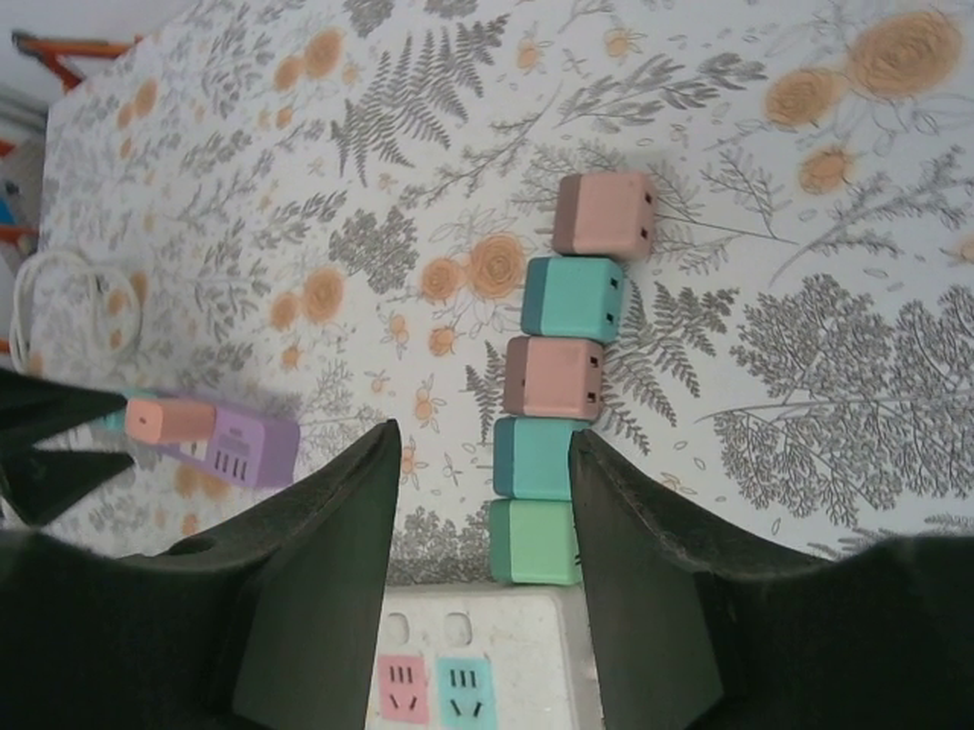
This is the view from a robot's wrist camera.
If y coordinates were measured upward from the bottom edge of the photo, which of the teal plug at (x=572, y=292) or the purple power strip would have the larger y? the teal plug
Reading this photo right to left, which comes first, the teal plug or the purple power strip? the teal plug
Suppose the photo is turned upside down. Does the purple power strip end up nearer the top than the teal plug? yes
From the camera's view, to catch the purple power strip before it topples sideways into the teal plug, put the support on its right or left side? right
